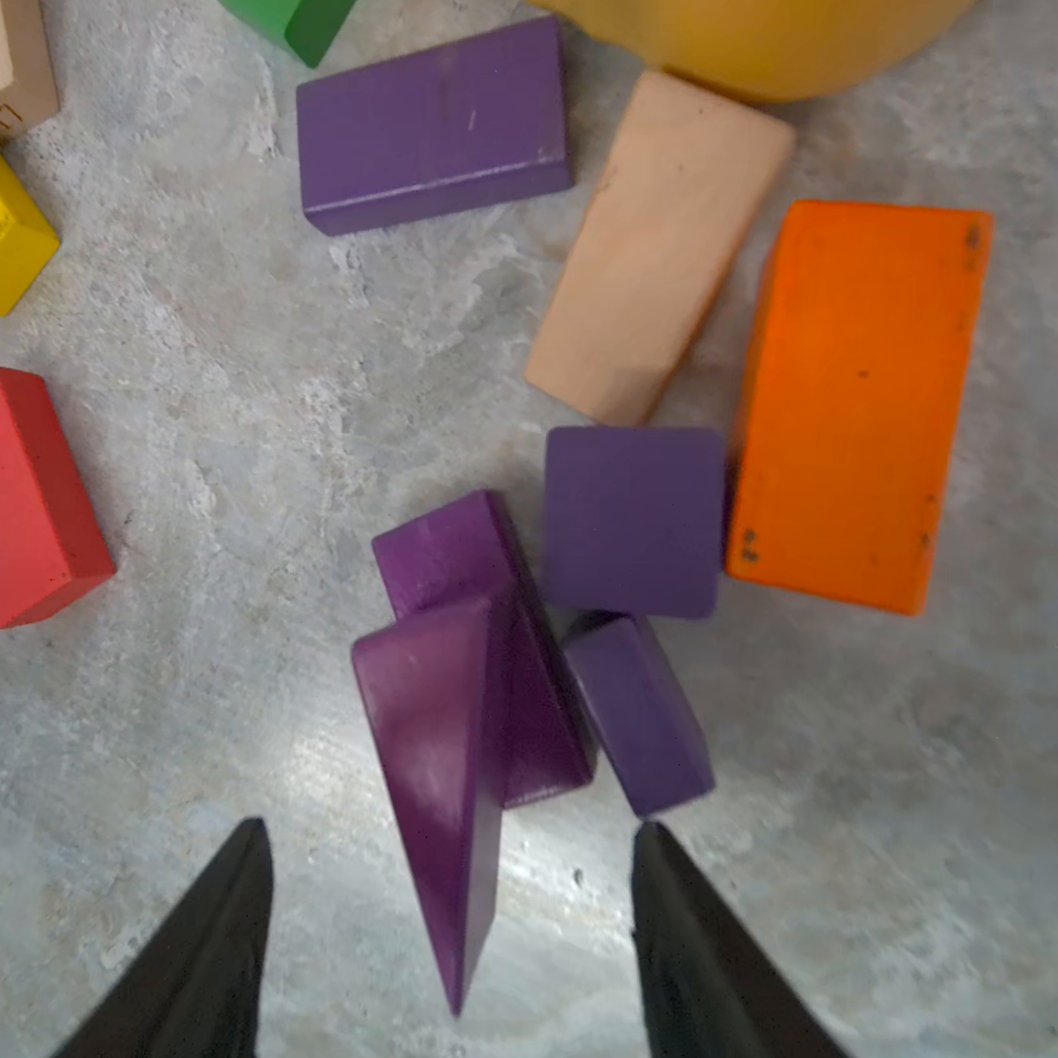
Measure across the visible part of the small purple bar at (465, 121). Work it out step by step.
True size ≈ 5.9 cm
Edge pixels: (298, 156), (564, 101)
Size in the image = √((564 - 298)² + (156 - 101)²) = 272 px
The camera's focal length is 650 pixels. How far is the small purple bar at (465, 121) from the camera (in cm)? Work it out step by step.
Distance = focal length × true size / size in the image = 650 × 5.9 / 272 = 14.1 cm
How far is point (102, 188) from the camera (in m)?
0.180
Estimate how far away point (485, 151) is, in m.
0.132
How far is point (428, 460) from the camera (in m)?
0.152
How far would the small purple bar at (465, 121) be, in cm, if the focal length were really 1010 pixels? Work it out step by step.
Distance = focal length × true size / size in the image = 1010 × 5.9 / 272 = 21.9 cm
